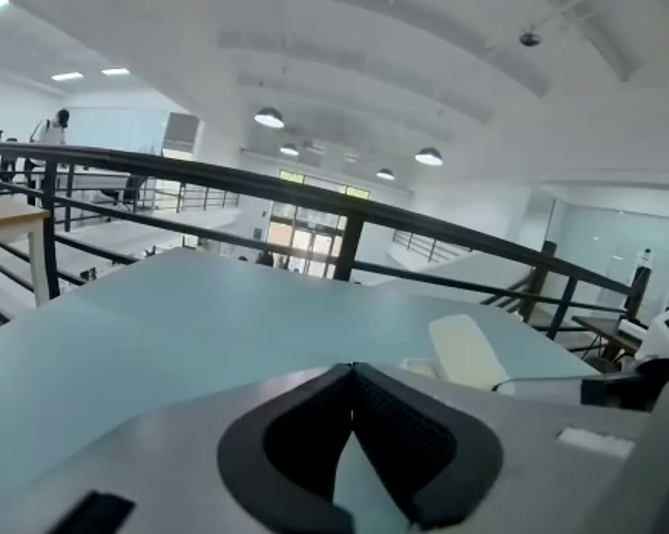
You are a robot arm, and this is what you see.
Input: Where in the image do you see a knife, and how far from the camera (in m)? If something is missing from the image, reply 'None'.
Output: None
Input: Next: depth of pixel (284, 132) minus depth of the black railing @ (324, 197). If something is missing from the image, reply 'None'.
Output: Around 5.60 m, I think.
